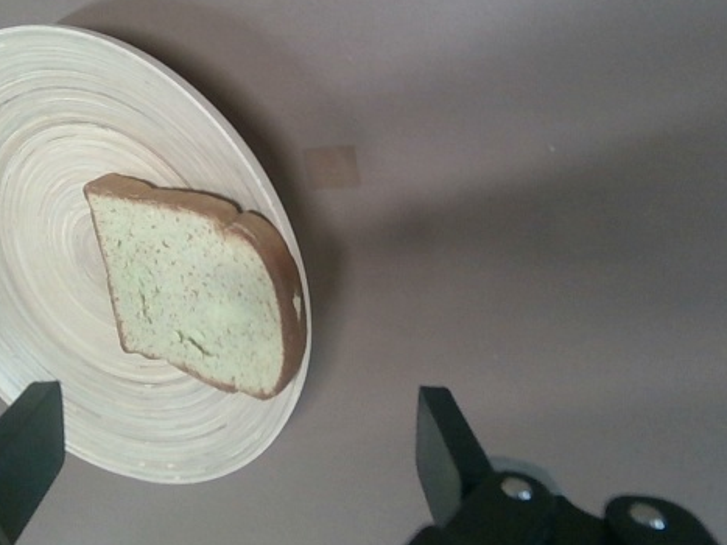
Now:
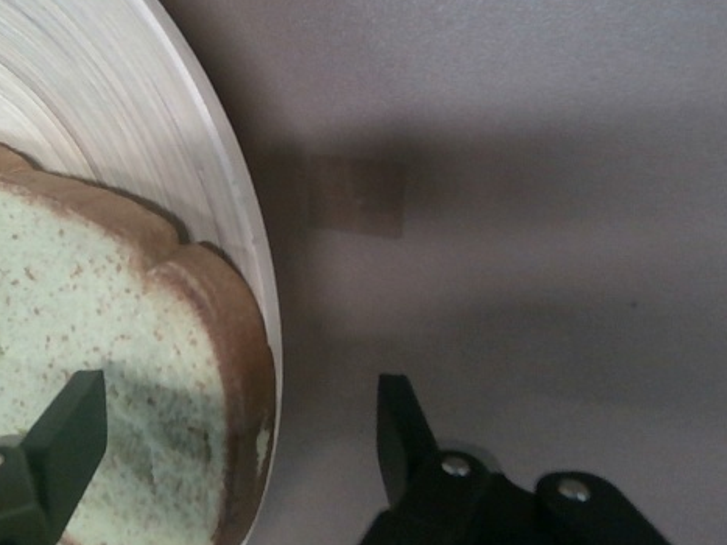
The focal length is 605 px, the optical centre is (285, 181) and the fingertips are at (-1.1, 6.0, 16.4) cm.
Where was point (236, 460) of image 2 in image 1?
[285, 314]
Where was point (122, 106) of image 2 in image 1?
[193, 147]
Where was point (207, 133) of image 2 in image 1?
[237, 155]
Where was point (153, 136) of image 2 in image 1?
[212, 160]
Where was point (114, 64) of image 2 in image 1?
[184, 127]
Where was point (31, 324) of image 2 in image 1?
[171, 271]
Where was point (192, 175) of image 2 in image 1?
[236, 176]
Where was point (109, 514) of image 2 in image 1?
[233, 359]
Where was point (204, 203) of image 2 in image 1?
[245, 190]
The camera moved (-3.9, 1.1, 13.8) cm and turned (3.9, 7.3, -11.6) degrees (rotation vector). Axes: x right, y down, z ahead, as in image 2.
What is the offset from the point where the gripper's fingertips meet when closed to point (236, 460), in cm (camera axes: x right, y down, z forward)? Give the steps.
Same point in image 1: (285, 314)
Lens distortion: small
Corrected for the turn = (285, 314) rotated by (-3.9, -7.3, 11.6) degrees = (175, 349)
Shift in y = 349 - 460 = -111 px
Pixels from centre = 349 - 181 = 168 px
Depth = (focal length * move down - pixels from centre * move ahead) / shift = (605 * 1.1 - 168 * 13.8) / (-111) = (665.5 - 2318.4) / (-111) = -1652.9 / (-111) = 14.9 cm
Right of the camera = (x - centre x) * depth / focal length = (236 - 285) * 14.9 / 605 = -1.2 cm
Down from the camera = (y - centre y) * depth / focal length = (460 - 181) * 14.9 / 605 = 6.9 cm
Offset = (right, down, depth) - fingertips = (-1.2, 6.9, 14.9) - (-1.1, 6.0, 16.4) = (-0.1, 0.9, -1.5) cm
Between the fingers? yes
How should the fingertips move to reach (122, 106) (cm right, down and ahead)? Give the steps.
Same point in image 1: (193, 147)
Lens distortion: small
Corrected for the turn = (193, 147) rotated by (-3.9, -7.3, 11.6) degrees = (118, 161)
Shift in y = 161 - 106 = 55 px
Pixels from centre = 161 - 181 = -20 px
Depth = (focal length * move down - pixels from centre * move ahead) / shift = (605 * 1.1 - (-20) * 13.8) / 55 = (665.5 - (-276)) / 55 = 941.5 / 55 = 17.1 cm
Right of the camera = (x - centre x) * depth / focal length = (122 - 285) * 17.1 / 605 = -4.6 cm
Down from the camera = (y - centre y) * depth / focal length = (106 - 181) * 17.1 / 605 = -2.1 cm
Offset = (right, down, depth) - fingertips = (-4.6, -2.1, 17.1) - (-1.1, 6.0, 16.4) = (-3.5, -8.1, 0.7) cm
Between the fingers? no
